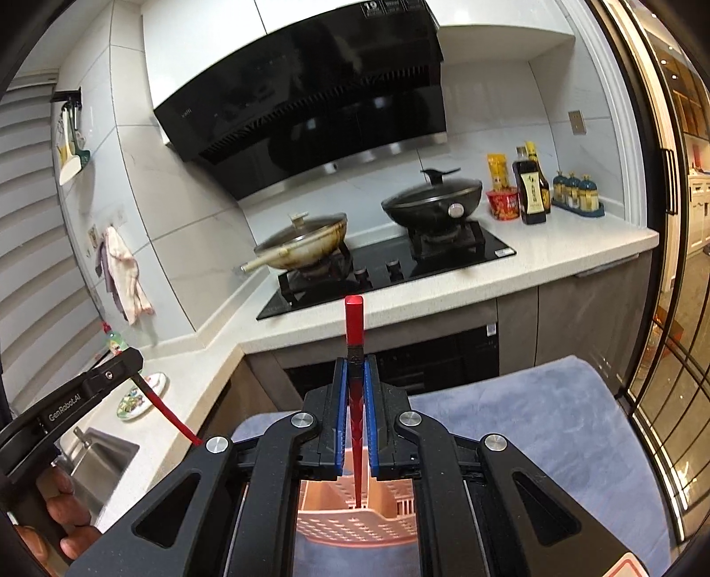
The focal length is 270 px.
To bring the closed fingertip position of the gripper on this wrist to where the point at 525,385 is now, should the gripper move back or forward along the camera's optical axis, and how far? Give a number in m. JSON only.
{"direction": "forward", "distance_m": 0.231}

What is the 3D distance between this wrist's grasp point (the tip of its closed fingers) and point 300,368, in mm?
646

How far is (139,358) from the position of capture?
15.9 cm

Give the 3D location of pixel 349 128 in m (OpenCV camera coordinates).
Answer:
(-0.027, -0.595, 0.835)

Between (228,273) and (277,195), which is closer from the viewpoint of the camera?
(228,273)

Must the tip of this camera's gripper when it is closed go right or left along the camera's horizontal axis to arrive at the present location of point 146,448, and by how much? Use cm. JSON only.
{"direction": "left", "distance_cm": 44.0}

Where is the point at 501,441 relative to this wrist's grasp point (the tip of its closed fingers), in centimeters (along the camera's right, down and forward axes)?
(3.8, 0.2, -7.0)

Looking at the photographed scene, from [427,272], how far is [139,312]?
34.06 inches

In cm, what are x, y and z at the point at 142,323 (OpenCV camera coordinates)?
(-73.6, 8.7, 73.2)

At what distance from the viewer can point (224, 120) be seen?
65.2cm

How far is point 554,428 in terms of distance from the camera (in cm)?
27.2

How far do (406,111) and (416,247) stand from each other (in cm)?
49.0

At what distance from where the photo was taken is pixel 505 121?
84.9cm

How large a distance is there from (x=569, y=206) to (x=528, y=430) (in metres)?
0.94

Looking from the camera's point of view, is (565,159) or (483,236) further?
(565,159)

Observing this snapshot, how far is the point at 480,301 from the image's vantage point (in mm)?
588

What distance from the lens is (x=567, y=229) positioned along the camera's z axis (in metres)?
0.66

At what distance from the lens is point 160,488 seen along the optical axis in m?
0.04

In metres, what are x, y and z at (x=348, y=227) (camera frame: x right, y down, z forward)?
(-0.035, -0.297, 1.133)

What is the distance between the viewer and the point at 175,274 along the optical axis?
679 mm

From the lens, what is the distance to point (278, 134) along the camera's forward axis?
0.82m

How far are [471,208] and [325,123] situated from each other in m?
0.57

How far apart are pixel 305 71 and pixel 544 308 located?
36.02 inches

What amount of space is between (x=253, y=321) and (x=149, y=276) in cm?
36.3

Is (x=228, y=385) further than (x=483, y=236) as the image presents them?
No
